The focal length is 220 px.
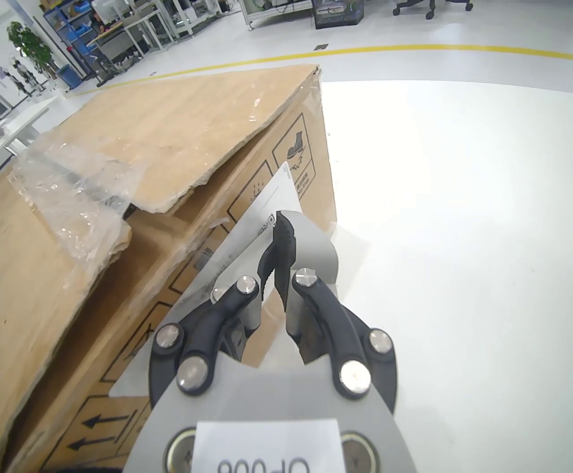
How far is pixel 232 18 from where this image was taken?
11.579 ft

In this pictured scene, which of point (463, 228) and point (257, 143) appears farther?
point (463, 228)

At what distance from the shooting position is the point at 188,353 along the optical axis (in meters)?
0.062

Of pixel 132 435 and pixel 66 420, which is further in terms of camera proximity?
pixel 132 435

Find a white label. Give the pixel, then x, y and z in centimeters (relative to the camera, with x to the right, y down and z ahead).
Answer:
(283, 183), at (0.2, -2.6, 12.7)

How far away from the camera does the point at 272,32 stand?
2525 mm

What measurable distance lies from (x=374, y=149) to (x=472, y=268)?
18.5cm

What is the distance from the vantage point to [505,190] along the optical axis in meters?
0.208

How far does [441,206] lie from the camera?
223mm

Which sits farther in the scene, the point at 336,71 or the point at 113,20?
the point at 113,20

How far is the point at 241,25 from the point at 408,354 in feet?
14.306

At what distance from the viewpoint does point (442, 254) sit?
19.9 cm

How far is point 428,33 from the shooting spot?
158.1 centimetres

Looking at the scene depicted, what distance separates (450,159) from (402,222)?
10.8 cm

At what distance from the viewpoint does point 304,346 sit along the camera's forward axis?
0.090 metres

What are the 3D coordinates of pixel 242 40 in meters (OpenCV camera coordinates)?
(-0.479, -2.445, 2.697)

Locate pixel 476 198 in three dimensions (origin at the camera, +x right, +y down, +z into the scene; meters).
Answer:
(0.210, -0.031, 0.214)

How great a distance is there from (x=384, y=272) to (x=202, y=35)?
4.884m
